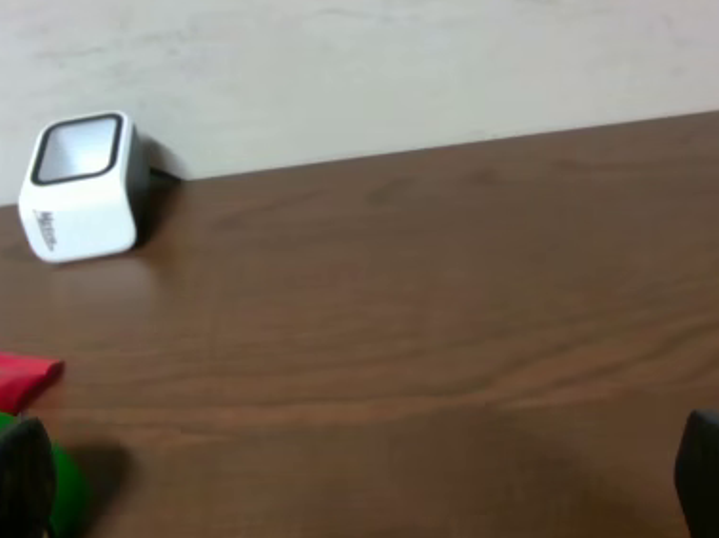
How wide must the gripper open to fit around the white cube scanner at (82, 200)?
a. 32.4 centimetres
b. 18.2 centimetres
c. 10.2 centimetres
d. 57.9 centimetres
c.
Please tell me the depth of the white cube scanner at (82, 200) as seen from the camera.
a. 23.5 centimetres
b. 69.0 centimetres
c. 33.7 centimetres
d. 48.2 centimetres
d.
